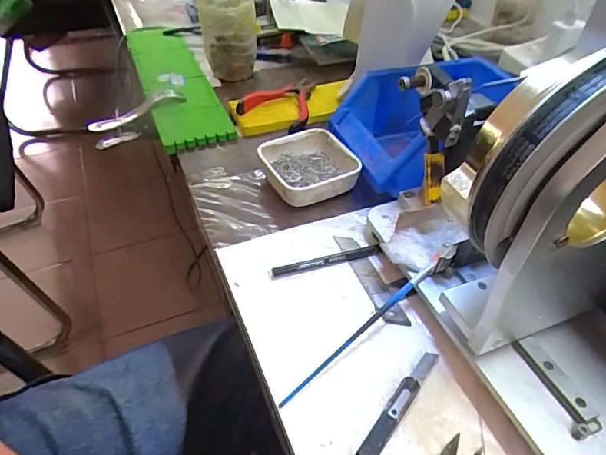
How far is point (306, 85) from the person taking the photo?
54.3 cm

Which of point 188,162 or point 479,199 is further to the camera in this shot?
point 188,162

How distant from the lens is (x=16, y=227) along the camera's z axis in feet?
4.689

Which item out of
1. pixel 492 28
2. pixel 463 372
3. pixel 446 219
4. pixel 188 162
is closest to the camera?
pixel 463 372

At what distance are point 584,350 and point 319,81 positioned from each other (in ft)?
1.409

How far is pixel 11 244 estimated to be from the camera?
4.486 ft

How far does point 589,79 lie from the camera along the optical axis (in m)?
0.170

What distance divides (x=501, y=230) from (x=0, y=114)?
121.6cm

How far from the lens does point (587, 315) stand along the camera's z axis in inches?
11.77

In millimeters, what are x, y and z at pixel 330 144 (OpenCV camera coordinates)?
(28, -83, 437)

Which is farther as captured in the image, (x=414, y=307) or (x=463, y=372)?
(x=414, y=307)

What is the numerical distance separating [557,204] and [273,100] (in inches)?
15.98

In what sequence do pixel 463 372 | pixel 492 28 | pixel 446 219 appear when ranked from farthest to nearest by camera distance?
1. pixel 492 28
2. pixel 446 219
3. pixel 463 372

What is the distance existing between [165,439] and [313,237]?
21.9 cm

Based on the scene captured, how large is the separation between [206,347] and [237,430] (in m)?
0.086

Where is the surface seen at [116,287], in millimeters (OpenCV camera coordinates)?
(-630, 201, 1473)

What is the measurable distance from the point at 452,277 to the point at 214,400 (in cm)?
25.0

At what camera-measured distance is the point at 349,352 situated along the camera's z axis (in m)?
0.307

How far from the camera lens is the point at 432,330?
32.0 centimetres

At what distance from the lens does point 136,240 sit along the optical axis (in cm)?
145.1

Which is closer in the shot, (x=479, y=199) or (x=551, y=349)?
(x=479, y=199)

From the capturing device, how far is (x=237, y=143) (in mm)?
493

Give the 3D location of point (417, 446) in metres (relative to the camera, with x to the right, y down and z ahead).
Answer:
(0.069, 0.131, 0.261)
